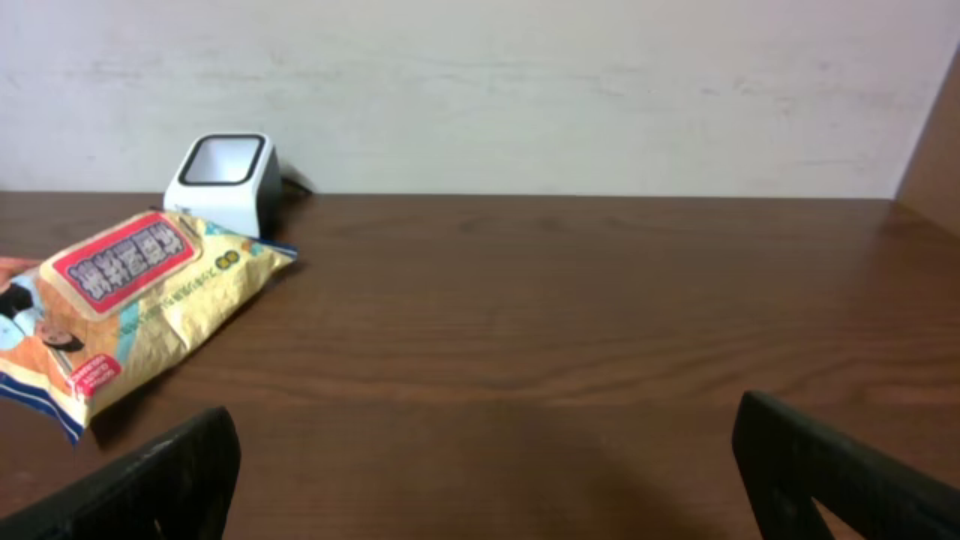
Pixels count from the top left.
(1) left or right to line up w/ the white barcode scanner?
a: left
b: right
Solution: a
